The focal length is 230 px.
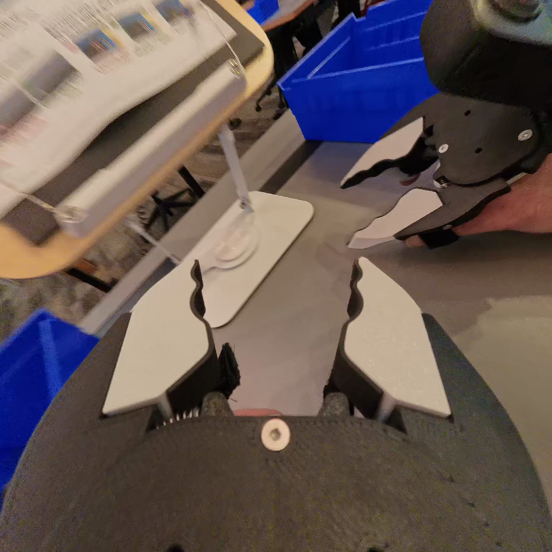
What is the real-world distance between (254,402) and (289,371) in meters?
0.046

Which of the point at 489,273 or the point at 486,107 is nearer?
the point at 486,107

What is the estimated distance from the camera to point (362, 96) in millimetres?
304

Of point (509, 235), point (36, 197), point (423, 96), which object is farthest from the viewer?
point (423, 96)

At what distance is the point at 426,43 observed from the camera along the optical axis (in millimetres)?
103

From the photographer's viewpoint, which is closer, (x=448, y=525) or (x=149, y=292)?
(x=448, y=525)

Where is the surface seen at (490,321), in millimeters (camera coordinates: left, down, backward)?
(-168, 36, -182)

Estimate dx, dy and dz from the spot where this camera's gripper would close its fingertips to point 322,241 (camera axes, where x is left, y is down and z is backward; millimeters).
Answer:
(-59, -35, -154)

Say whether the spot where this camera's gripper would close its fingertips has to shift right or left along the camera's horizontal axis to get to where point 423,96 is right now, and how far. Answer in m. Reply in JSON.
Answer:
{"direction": "right", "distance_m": 0.166}

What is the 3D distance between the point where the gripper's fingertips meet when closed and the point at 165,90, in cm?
20.0

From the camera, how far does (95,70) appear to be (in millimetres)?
195

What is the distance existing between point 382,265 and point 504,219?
9.8 cm

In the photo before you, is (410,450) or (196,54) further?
(196,54)

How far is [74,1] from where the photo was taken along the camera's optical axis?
19.8cm

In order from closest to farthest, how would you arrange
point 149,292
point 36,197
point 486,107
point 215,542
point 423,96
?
point 215,542, point 149,292, point 486,107, point 36,197, point 423,96

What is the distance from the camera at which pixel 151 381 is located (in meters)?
0.063

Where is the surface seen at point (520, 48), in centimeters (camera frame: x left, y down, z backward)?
(-9.3, -8.6, -8.8)

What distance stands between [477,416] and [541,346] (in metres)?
0.176

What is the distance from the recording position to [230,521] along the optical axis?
3.8cm

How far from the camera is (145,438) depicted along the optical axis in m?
0.049

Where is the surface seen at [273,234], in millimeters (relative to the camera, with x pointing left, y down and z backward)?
(4, -60, -336)

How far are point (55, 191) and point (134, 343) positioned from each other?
0.640ft

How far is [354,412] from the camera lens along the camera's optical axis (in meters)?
0.173

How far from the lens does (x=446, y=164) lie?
0.538 feet

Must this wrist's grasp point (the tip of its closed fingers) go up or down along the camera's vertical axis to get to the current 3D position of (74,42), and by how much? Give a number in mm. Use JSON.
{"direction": "up", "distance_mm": 185}

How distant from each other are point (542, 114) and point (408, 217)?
8.3cm

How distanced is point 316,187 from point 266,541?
14.79 inches
